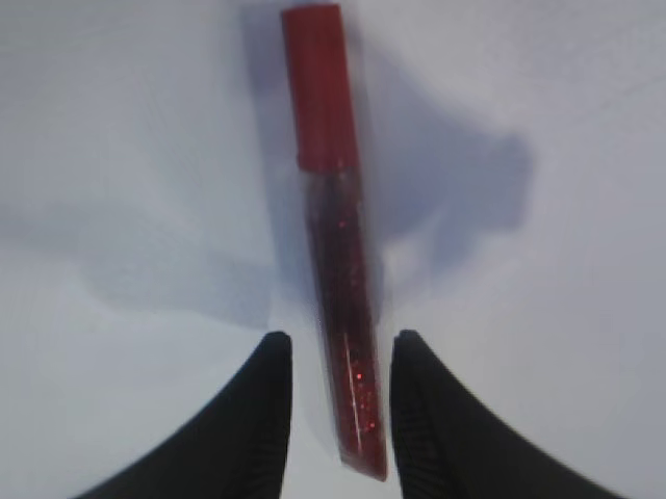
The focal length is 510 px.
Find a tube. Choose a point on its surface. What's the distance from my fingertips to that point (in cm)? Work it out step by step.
Where the fingertips would meet: at (343, 367), depth ~ 12.0 cm
Tube: at (330, 238), depth ~ 12.4 cm
Forward = object depth - fingertip depth = 12.4 - 12.0 = 0.4 cm
Right of the fingertips ~ -0.3 cm
Down from the fingertips ~ -3.0 cm
Distance = sqrt(forward**2 + right**2 + down**2) = sqrt(0.4**2 + (-0.3)**2 + (-3.0)**2) = 3.0 cm
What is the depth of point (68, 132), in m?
0.118
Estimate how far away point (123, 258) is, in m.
0.132
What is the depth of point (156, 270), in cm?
13.3
